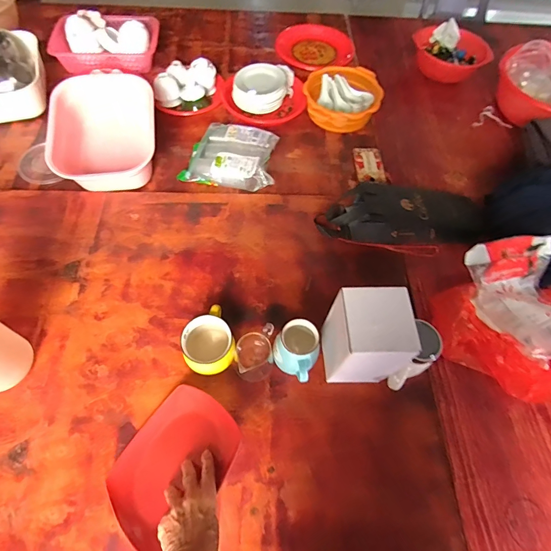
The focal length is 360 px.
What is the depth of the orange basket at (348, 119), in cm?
101.2
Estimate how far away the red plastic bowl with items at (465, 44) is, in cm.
112.2
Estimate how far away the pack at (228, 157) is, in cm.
92.3
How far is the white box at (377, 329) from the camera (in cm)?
61.5
